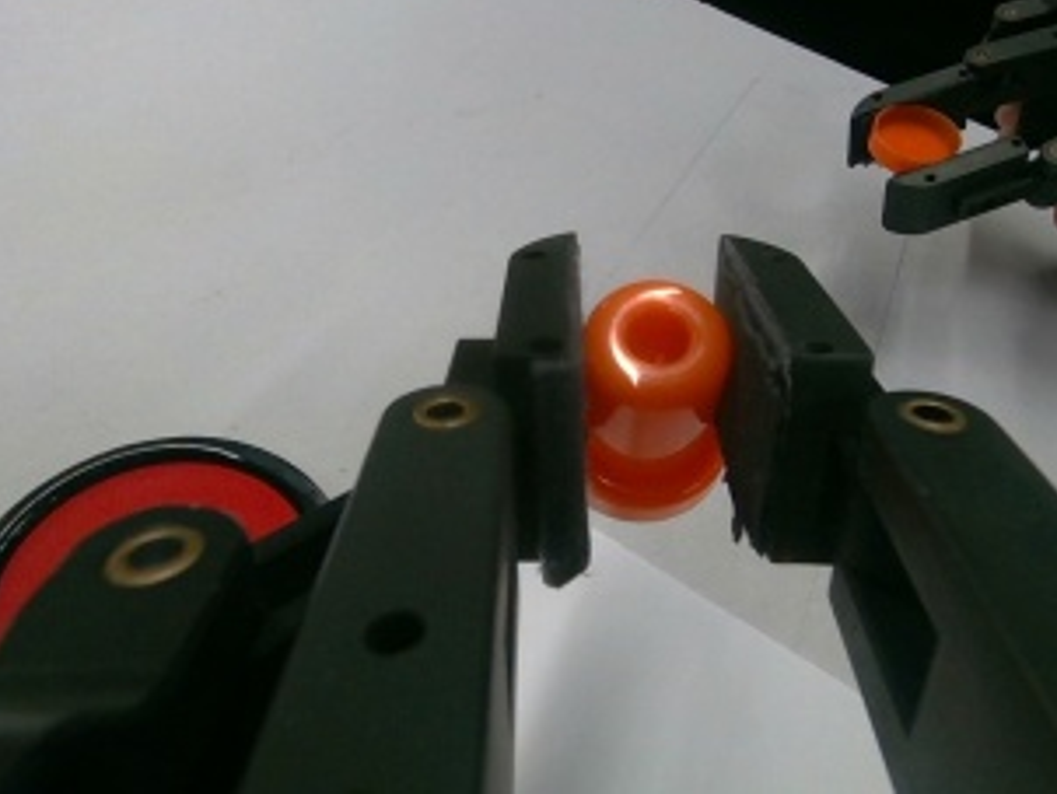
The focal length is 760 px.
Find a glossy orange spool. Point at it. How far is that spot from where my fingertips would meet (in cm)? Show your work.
Where the fingertips would meet: at (628, 341), depth ≈ 10.8 cm
Glossy orange spool: at (659, 351), depth ≈ 10.3 cm
Ahead = object depth - fingertip depth = 10.3 - 10.8 = -0.5 cm
Right of the fingertips ≈ 0.4 cm
Down from the fingertips ≈ 0.2 cm
Straight-line distance = √(ahead² + right² + down²) = √((-0.5)² + 0.4² + 0.2²) = 0.7 cm
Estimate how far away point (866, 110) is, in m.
0.24
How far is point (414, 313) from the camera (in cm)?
22.1
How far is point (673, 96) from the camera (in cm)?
34.5
